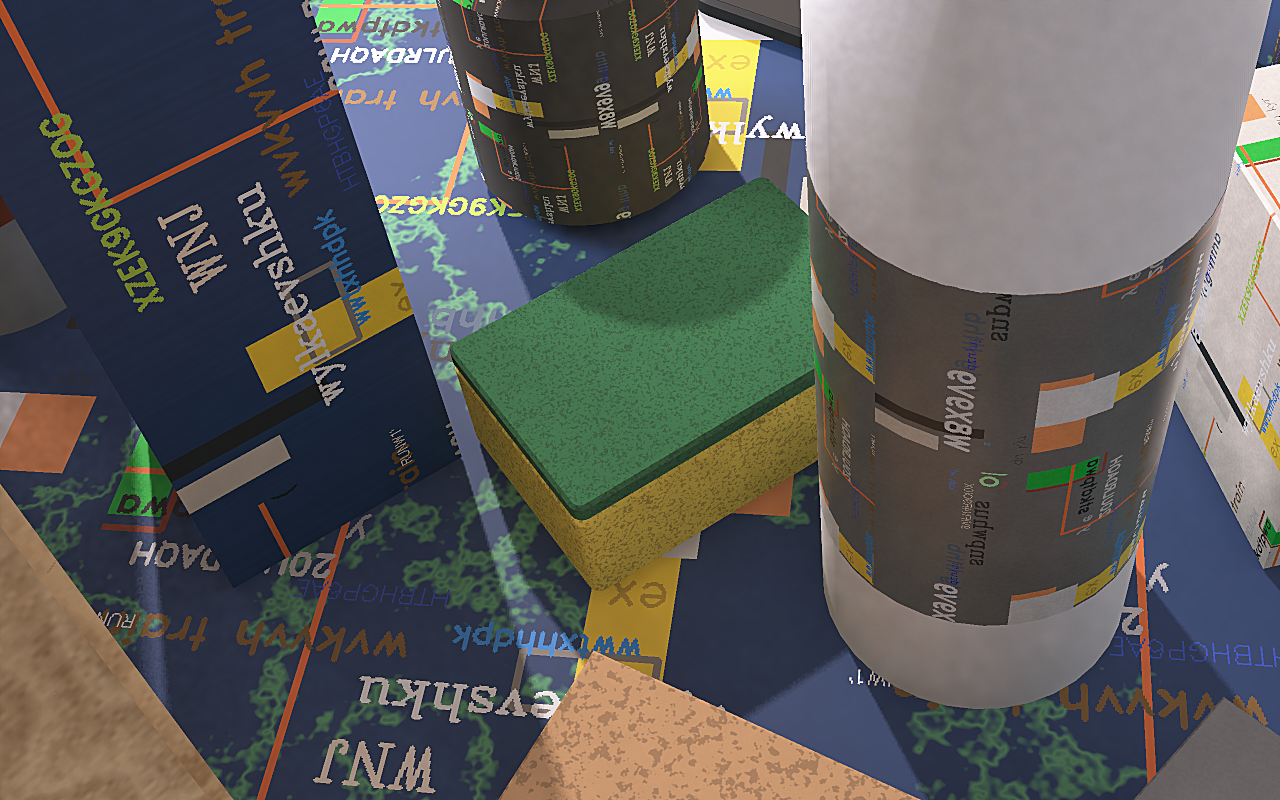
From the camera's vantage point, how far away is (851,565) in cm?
36.5

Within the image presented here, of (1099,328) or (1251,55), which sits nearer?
(1251,55)

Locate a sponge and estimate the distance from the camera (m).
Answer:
(655, 383), 0.406 m

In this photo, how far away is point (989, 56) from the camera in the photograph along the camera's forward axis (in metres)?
0.235

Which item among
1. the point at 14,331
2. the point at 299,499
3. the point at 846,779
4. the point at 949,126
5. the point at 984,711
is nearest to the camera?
the point at 949,126

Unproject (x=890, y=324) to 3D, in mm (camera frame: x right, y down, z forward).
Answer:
(45, -14, 287)

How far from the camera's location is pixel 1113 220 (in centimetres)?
25.5

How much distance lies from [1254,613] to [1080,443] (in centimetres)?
12.1

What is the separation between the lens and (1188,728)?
375 millimetres

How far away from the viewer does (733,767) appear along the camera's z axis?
0.344 meters

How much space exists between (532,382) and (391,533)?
0.206 feet

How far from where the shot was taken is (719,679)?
396mm

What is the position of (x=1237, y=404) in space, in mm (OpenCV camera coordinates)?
(148, 1, 391)

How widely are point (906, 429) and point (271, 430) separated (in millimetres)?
171

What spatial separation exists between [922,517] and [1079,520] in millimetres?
32

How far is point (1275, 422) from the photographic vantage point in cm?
37.2

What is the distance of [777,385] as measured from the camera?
0.401m

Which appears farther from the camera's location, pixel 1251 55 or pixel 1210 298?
pixel 1210 298
